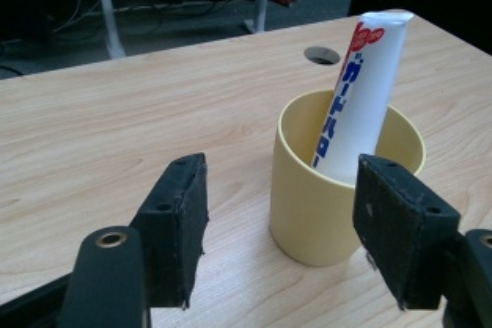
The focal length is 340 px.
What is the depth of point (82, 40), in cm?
163.1
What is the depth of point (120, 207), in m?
0.267
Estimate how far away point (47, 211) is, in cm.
25.9
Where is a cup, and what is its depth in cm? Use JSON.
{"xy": [312, 228], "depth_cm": 20.9}
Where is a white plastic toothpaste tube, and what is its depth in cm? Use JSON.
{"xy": [362, 93], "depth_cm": 18.7}
